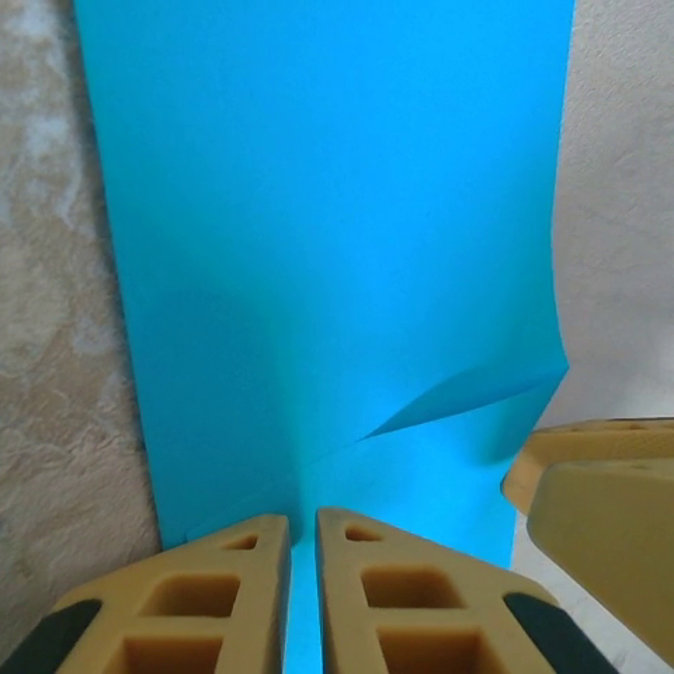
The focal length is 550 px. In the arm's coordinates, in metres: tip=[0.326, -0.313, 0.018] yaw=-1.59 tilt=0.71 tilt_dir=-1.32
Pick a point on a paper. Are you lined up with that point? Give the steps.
Paper: at (330, 169)
Spot straight below the gripper: (293, 530)
Offset right in the image ≈ 0.006 m
Offset up in the image ≈ 0.059 m
Image right, in the arm's axes = (cos(yaw), sin(yaw)) = (cos(-1.59), sin(-1.59)) = (-0.019, -1.000)
Image up, in the arm's axes = (-sin(yaw), cos(yaw)) = (1.000, -0.019)
Move = offset right · image right + offset up · image up = 0.006 · (-0.019, -1.000) + 0.059 · (1.000, -0.019) = (0.059, -0.007) m
Goal = tip + move = (0.326, -0.313) + (0.059, -0.007) = (0.385, -0.320) m
Distance to move = √(0.059² + (-0.007)²) = 0.059 m
Lined up (within 0.02 m)? 0.059 ≥ 0.02, so no
